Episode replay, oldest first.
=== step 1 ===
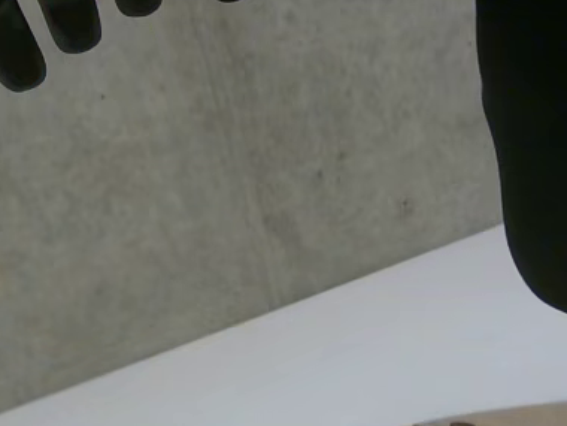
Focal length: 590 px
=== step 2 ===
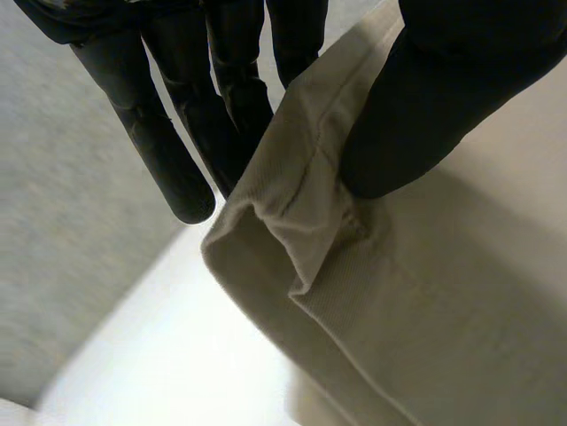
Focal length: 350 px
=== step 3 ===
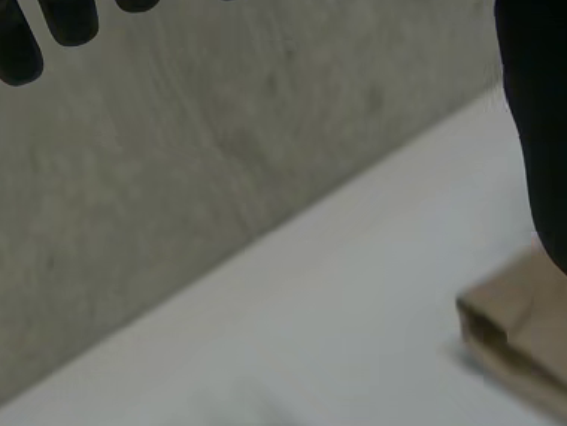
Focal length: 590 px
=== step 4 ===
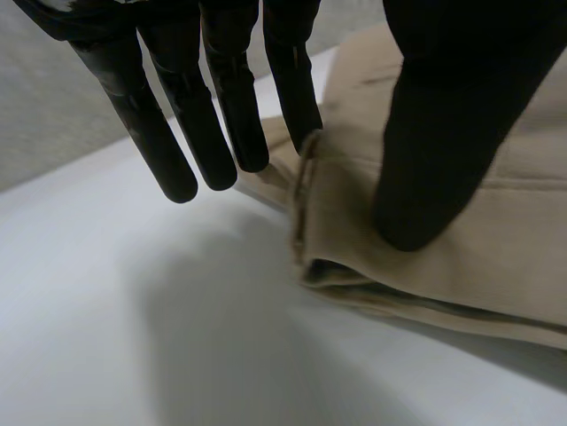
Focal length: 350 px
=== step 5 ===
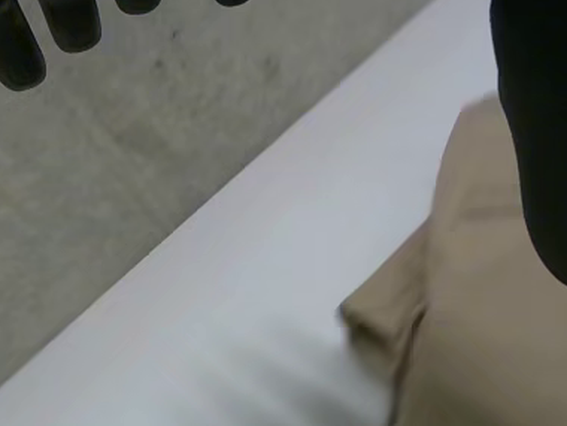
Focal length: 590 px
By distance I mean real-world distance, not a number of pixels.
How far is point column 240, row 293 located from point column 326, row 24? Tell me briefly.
Somewhere around 41.9 cm.
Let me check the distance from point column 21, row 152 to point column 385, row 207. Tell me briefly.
36.7 cm
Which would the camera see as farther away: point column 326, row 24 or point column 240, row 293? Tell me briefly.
Point column 326, row 24.
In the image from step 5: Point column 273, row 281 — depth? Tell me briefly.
I'd estimate 43.9 cm.
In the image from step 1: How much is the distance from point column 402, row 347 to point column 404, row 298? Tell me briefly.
They're about 12.0 cm apart.
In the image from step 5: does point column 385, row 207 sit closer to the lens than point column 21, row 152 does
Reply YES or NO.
YES
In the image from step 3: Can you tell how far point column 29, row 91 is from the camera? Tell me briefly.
Point column 29, row 91 sits about 56.4 cm away.
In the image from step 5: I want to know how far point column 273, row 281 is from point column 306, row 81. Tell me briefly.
It's about 36.2 cm.
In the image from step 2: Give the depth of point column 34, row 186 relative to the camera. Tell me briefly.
Its depth is about 55.0 cm.
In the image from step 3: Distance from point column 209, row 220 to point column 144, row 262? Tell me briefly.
Best guess: 8.6 cm.
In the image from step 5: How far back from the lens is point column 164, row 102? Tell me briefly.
Point column 164, row 102 sits about 63.9 cm away.
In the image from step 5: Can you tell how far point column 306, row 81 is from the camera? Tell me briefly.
Its depth is about 72.9 cm.
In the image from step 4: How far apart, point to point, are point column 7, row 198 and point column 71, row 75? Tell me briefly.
Best guess: 18.9 cm.
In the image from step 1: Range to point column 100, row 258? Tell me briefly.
The depth is 68.6 cm.
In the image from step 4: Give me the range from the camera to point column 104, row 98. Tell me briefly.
Close to 52.0 cm.
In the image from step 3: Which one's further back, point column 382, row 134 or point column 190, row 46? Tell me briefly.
The farther one is point column 382, row 134.
